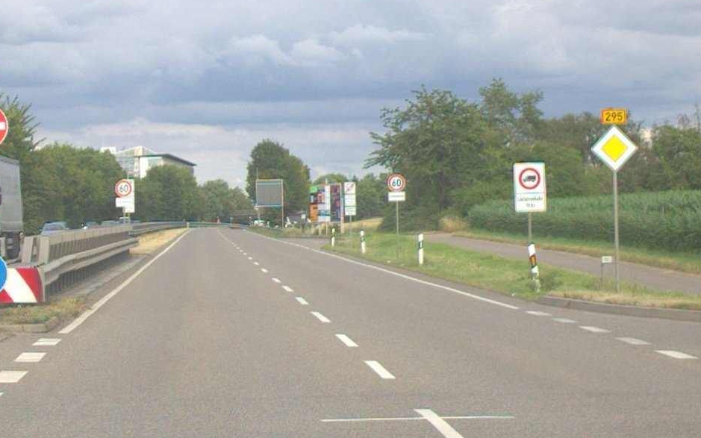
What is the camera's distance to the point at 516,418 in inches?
769

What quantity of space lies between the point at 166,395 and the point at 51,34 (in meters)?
12.4

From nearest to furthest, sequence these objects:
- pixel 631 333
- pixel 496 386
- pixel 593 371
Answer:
pixel 496 386 → pixel 593 371 → pixel 631 333

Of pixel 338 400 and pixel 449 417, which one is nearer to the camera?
pixel 449 417

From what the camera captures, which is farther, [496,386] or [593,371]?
[593,371]

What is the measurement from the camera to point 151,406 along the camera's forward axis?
20.5 meters

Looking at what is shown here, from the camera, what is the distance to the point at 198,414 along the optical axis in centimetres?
1971

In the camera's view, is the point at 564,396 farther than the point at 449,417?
Yes

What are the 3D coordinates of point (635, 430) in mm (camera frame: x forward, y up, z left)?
(18692, -1521, -2063)

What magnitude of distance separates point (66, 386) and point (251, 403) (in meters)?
2.40

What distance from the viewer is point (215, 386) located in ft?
74.6

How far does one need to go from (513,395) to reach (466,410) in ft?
5.81

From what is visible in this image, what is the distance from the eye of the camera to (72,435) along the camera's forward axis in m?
17.7

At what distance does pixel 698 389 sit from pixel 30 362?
691 cm

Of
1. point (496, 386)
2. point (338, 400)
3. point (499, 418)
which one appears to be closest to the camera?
point (499, 418)

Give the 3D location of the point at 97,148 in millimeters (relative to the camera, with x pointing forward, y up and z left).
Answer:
(33544, 913, 3324)

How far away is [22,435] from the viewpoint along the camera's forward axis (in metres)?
17.7

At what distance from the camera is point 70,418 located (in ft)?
63.0

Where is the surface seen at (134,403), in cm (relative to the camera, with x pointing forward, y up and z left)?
(2092, -150, 177)

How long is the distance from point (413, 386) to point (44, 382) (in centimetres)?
341

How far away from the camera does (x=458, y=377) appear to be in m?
24.2

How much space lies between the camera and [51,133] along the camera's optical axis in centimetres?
3352

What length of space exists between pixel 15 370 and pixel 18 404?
151 inches
